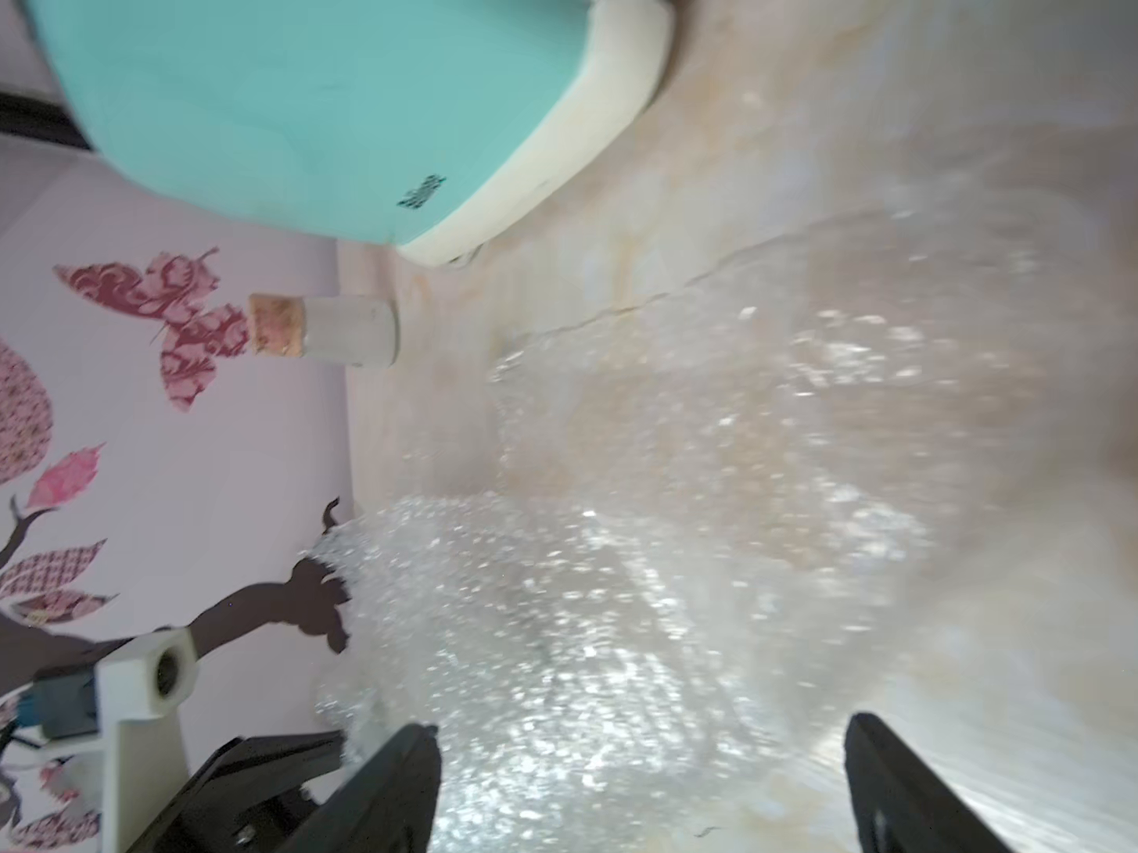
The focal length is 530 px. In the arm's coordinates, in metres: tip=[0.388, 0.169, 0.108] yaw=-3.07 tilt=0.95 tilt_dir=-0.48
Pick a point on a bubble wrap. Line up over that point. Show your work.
Bubble wrap: at (770, 441)
Spot straight below the gripper: (894, 632)
Error right in the image ≈ -0.043 m
Error up in the image ≈ 0.053 m
Image right, in the arm's axes = (cos(yaw), sin(yaw)) = (cos(-3.07), sin(-3.07)) = (-0.997, -0.072)
Image up, in the arm's axes = (-sin(yaw), cos(yaw)) = (0.072, -0.997)
Move = error right · image right + error up · image up = -0.043 · (-0.997, -0.072) + 0.053 · (0.072, -0.997) = (0.047, -0.050) m
Goal = tip + move = (0.388, 0.169) + (0.047, -0.050) = (0.435, 0.119) m
Distance to move = √(0.047² + (-0.050)²) = 0.069 m
Lined up to begin with (within 0.02 m)? 0.069 ≥ 0.02, so no
